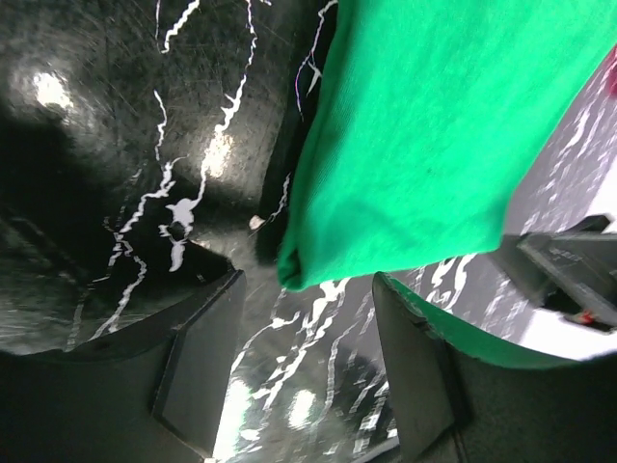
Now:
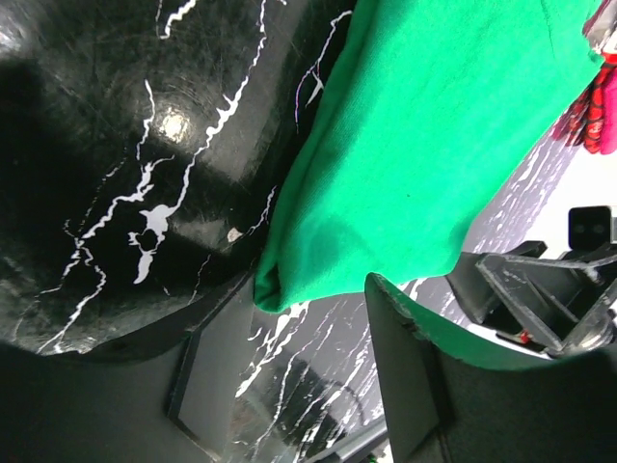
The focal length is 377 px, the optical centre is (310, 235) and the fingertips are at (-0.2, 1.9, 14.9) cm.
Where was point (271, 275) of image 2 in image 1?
[292, 257]
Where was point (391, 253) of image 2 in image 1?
[421, 230]
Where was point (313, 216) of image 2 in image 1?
[326, 197]
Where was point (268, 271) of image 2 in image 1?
[289, 254]
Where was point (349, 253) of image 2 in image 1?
[372, 232]
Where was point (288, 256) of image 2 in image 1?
[304, 237]
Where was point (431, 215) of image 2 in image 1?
[460, 189]
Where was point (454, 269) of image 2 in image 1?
[500, 246]
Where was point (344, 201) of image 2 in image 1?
[361, 181]
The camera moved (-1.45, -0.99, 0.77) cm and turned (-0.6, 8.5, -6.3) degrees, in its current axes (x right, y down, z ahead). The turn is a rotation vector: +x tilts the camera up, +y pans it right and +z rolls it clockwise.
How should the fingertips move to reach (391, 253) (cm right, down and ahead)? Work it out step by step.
Match in image 1: (421, 230)
Lens distortion: small
Without the rotation = (421, 230) rotated by (0.6, -8.5, 6.3) degrees = (363, 235)
Shift in x = 363 - 391 = -28 px
Pixels from centre = 363 - 310 = 53 px
Depth = (focal length · move right - pixels from centre · move ahead) / shift = (377 · (-1.45) - 53 · 0.77) / (-28) = (-546.65 - 40.81) / (-28) = -587.46 / (-28) = 21.0 cm
Right of the camera = (x - centre x) · depth / focal length = (391 - 310) · 21.0 / 377 = 4.5 cm
Down from the camera = (y - centre y) · depth / focal length = (253 - 235) · 21.0 / 377 = 1.0 cm
From the fingertips = (right, down, depth) - fingertips = (4.5, 1.0, 21.0) - (-0.2, 1.9, 14.9) = (4.7, -0.9, 6.1) cm
Would the fingertips close on that exact spot? no
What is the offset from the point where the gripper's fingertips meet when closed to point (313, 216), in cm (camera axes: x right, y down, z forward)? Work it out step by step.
Match in image 1: (326, 197)
Lens distortion: small
Without the rotation = (326, 197) rotated by (0.6, -8.5, 6.3) degrees = (274, 192)
Shift in x = 274 - 313 = -39 px
Pixels from centre = 274 - 310 = -36 px
Depth = (focal length · move right - pixels from centre · move ahead) / shift = (377 · (-1.45) - (-36) · 0.77) / (-39) = (-546.65 - (-27.72)) / (-39) = -518.93 / (-39) = 13.3 cm
Right of the camera = (x - centre x) · depth / focal length = (313 - 310) · 13.3 / 377 = 0.1 cm
Down from the camera = (y - centre y) · depth / focal length = (216 - 235) · 13.3 / 377 = -0.7 cm
From the fingertips = (right, down, depth) - fingertips = (0.1, -0.7, 13.3) - (-0.2, 1.9, 14.9) = (0.3, -2.6, -1.6) cm
Would the fingertips close on that exact spot? no
